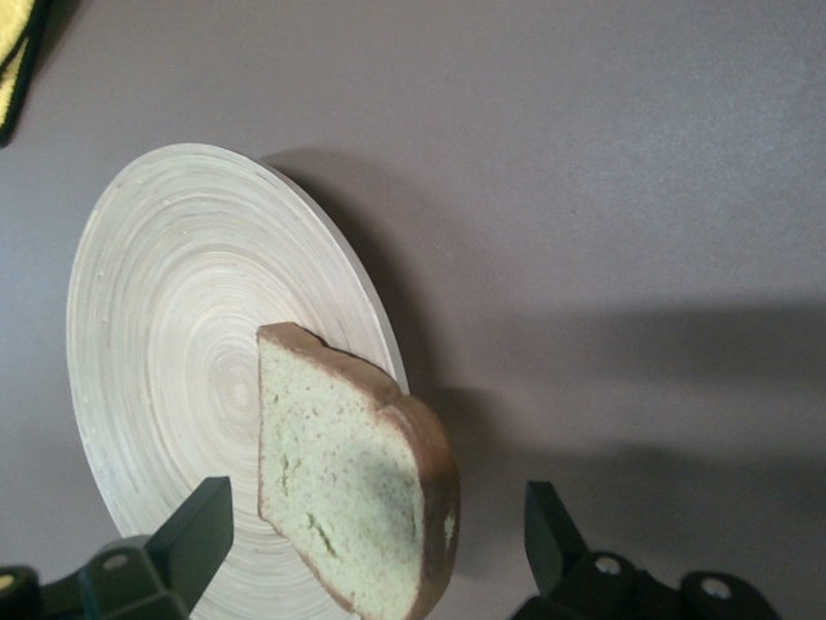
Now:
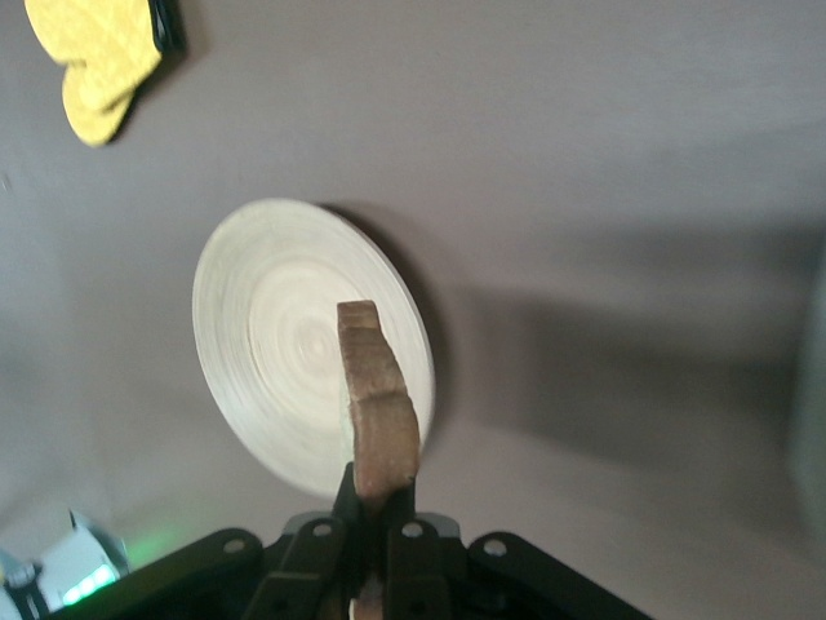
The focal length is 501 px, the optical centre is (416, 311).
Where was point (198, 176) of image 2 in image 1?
[95, 164]
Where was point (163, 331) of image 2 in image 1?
[59, 392]
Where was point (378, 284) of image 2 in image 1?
[318, 264]
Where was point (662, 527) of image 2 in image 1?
out of view
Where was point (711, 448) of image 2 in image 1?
out of view
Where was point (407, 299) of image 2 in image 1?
[361, 274]
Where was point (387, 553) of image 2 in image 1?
on the gripper
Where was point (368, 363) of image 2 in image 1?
moved
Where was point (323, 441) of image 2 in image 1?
[251, 552]
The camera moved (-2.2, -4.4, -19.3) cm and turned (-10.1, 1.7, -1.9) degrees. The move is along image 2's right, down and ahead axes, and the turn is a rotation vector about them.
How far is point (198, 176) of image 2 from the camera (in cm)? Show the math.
Same point in image 1: (95, 164)
Lens distortion: small
Without the rotation = (95, 164) rotated by (10.1, -1.7, 1.9) degrees = (56, 45)
Parallax in x = 56 - 198 = -142 px
Pixels from centre = 56 - 416 = -360 px
Depth = (focal length * move right - pixels from centre * move ahead) / parallax = (501 * (-2.2) - (-360) * (-19.3)) / (-142) = (-1102.2 - 6948) / (-142) = -8050.2 / (-142) = 56.7 cm
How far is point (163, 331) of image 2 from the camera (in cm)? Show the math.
Same point in image 1: (59, 392)
Lens distortion: small
Without the rotation = (59, 392) rotated by (10.1, -1.7, 1.9) degrees = (39, 292)
Parallax in x = 39 - 163 = -124 px
Pixels from centre = 39 - 416 = -377 px
Depth = (focal length * move right - pixels from centre * move ahead) / parallax = (501 * (-2.2) - (-377) * (-19.3)) / (-124) = (-1102.2 - 7276.1) / (-124) = -8378.3 / (-124) = 67.6 cm
